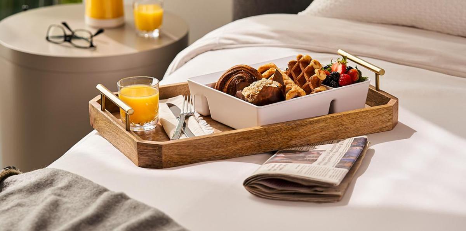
closer to camera: the spot at (276, 28) or the wooden tray at (238, 140)?
A) the wooden tray at (238, 140)
B) the spot at (276, 28)
Answer:
A
Which is nearer to the camera, would you say: the white napkin at (173, 120) or the folded newspaper at (309, 172)?
A) the white napkin
B) the folded newspaper
Answer:
B
please estimate depth for the glass of orange juice at (140, 101)
A) 2.70 m
B) 1.28 m
Answer:
B
i need the depth for the spot at (8, 109)
A) 0.93 m
B) 1.98 m
C) 4.24 m
Answer:
B
